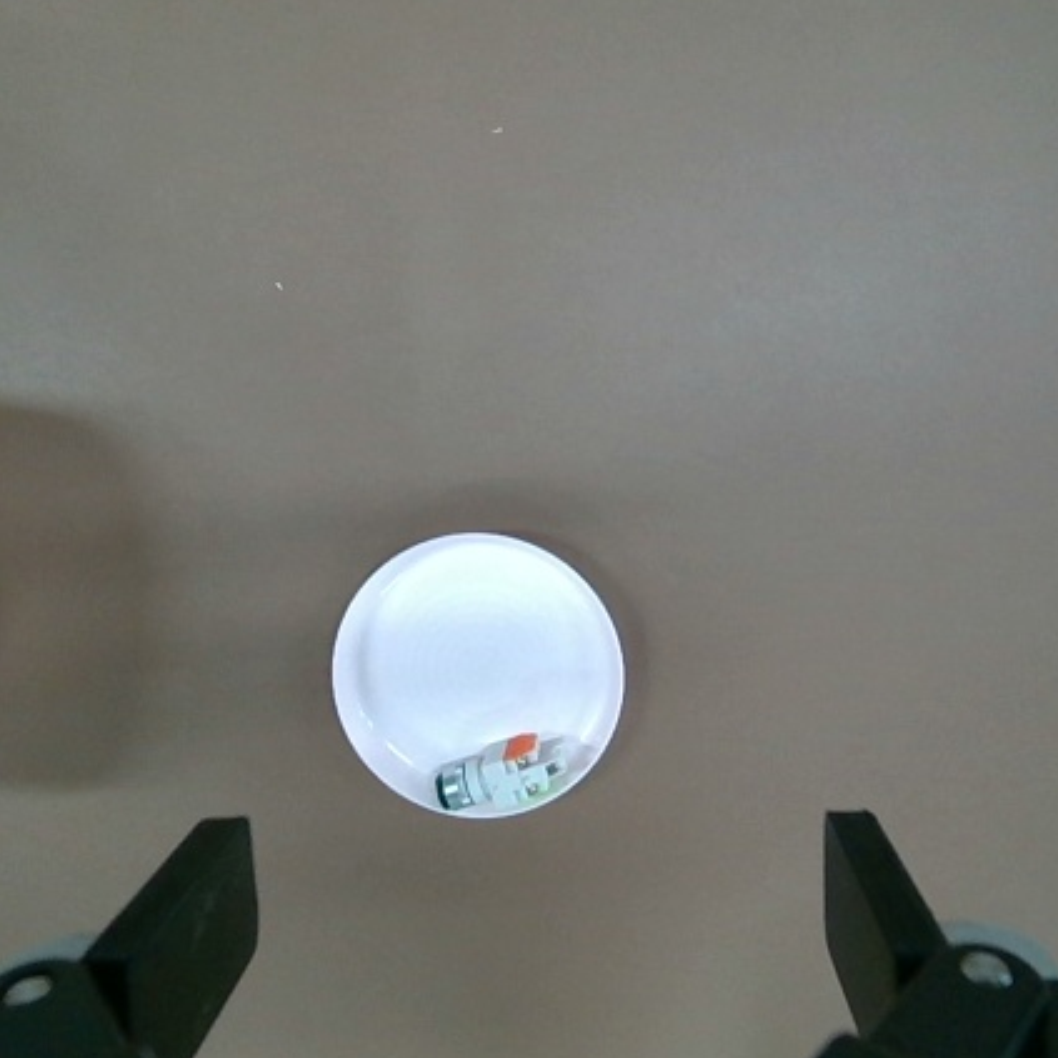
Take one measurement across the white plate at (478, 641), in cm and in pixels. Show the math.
True size: about 18.1 cm
Opposite edges: (333, 697), (615, 639)
Apparent size = sqrt((615 - 333)^2 + (697 - 639)^2) = 288 px
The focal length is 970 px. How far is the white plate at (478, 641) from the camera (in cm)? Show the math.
Distance from the camera = focal length * true size / apparent size = 970 * 18.1 / 288 = 61.0 cm
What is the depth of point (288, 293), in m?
0.604
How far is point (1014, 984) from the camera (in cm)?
10.1
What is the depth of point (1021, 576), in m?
0.611
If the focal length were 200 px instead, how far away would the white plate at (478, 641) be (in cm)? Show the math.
Distance from the camera = focal length * true size / apparent size = 200 * 18.1 / 288 = 12.6 cm
